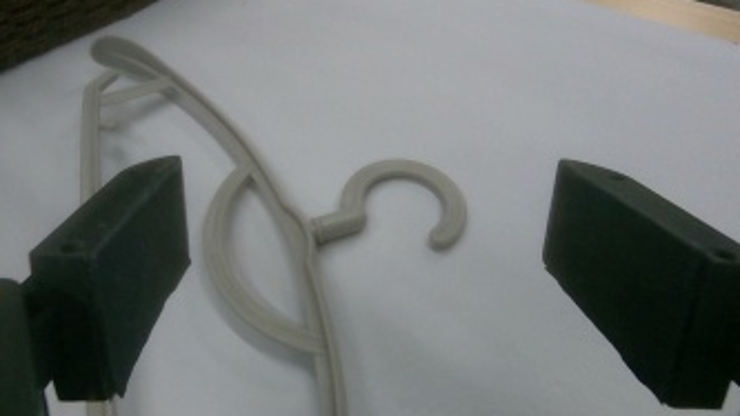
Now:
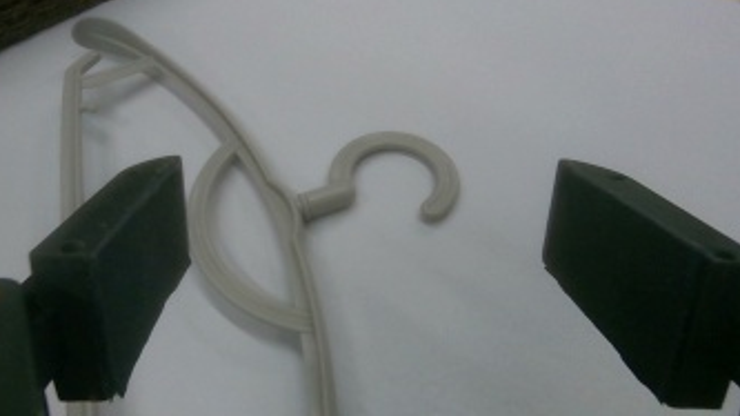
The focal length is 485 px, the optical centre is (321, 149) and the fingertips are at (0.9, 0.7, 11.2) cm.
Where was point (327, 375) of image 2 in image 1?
[340, 397]
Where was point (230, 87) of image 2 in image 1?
[244, 110]
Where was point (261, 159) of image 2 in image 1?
[275, 182]
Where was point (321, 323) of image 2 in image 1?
[333, 345]
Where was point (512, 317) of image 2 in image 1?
[517, 340]
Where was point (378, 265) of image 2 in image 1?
[389, 290]
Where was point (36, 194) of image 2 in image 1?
[52, 210]
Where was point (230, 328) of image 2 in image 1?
[245, 348]
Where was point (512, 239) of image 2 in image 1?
[517, 266]
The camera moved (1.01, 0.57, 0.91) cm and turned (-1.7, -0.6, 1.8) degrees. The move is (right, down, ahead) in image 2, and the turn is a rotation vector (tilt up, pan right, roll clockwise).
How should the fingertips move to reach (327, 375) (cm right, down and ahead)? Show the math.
Match in image 1: (340, 397)
Lens distortion: small
Without the rotation = (340, 397) rotated by (1.7, 0.6, -1.8) degrees = (352, 378)
Parallax in x = 352 − 327 = 25 px
Pixels from centre = 352 − 321 = 31 px
Depth = (focal length × move right − pixels from centre × move ahead) ÷ parallax = (485 × 1.01 − 31 × 0.91) ÷ 25 = (489.85 − 28.21) ÷ 25 = 461.64 ÷ 25 = 18.5 cm
Right of the camera = (x − centre x) × depth ÷ focal length = (327 − 321) × 18.5 ÷ 485 = 0.2 cm
Down from the camera = (y − centre y) × depth ÷ focal length = (375 − 149) × 18.5 ÷ 485 = 8.6 cm
From the fingertips = (right, down, depth) − fingertips = (0.2, 8.6, 18.5) − (0.9, 0.7, 11.2) = (-0.7, 7.9, 7.3) cm
If I closed now, would that point be between the fingertips? no
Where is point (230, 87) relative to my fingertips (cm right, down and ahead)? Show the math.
Match in image 1: (244, 110)
Lens distortion: small
Without the rotation = (244, 110) rotated by (1.7, 0.6, -1.8) degrees = (248, 98)
Parallax in x = 248 − 230 = 18 px
Pixels from centre = 248 − 321 = -73 px
Depth = (focal length × move right − pixels from centre × move ahead) ÷ parallax = (485 × 1.01 − (-73) × 0.91) ÷ 18 = (489.85 − (-66.43)) ÷ 18 = 556.28 ÷ 18 = 30.9 cm
Right of the camera = (x − centre x) × depth ÷ focal length = (230 − 321) × 30.9 ÷ 485 = -5.8 cm
Down from the camera = (y − centre y) × depth ÷ focal length = (87 − 149) × 30.9 ÷ 485 = -4.0 cm
From the fingertips = (right, down, depth) − fingertips = (-5.8, -4.0, 30.9) − (0.9, 0.7, 11.2) = (-6.7, -4.7, 19.7) cm
If I closed now, would that point be between the fingertips? no
